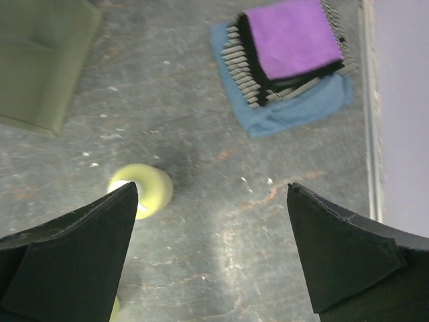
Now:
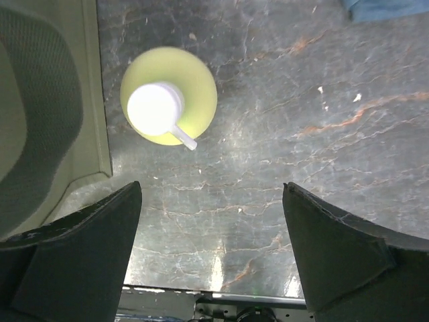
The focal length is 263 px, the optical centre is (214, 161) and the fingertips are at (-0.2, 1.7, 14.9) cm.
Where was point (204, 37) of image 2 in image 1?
[163, 156]
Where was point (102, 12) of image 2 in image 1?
[101, 149]
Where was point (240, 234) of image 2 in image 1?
[207, 301]
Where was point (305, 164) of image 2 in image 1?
[245, 232]
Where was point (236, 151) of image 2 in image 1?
[194, 228]
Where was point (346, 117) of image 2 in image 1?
[266, 195]
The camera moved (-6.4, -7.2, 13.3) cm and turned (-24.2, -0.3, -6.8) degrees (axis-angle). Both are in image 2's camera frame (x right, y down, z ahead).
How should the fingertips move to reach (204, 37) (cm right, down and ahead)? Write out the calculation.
In image 1: (163, 156)
Lens distortion: small
With the camera's turn undone = (163, 156) rotated by (24.2, 0.3, 6.8) degrees = (167, 30)
Shift in x = 167 - 204 = -37 px
Pixels from centre = 167 - 214 = -47 px
Depth = (focal length * move right - pixels from centre * move ahead) / shift = (263 * (-6.4) - (-47) * 13.3) / (-37) = (-1683.2 - (-625.1)) / (-37) = -1058.1 / (-37) = 28.6 cm
Right of the camera = (x - centre x) * depth / focal length = (204 - 214) * 28.6 / 263 = -1.1 cm
Down from the camera = (y - centre y) * depth / focal length = (37 - 161) * 28.6 / 263 = -13.5 cm
From the fingertips = (right, down, depth) - fingertips = (-1.1, -13.5, 28.6) - (-0.2, 1.7, 14.9) = (-0.9, -15.2, 13.7) cm
Between the fingers? no
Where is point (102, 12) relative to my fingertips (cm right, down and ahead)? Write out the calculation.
In image 1: (101, 149)
Lens distortion: small
With the camera's turn undone = (101, 149) rotated by (24.2, 0.3, 6.8) degrees = (98, 12)
Shift in x = 98 - 102 = -4 px, too small to triangulate
Depth by eye: about 27.8 cm
Right of the camera: about -12.0 cm
Down from the camera: about -16.0 cm
From the fingertips = (right, down, depth) - fingertips = (-12.0, -16.0, 27.8) - (-0.2, 1.7, 14.9) = (-11.8, -17.7, 12.9) cm
Between the fingers? no
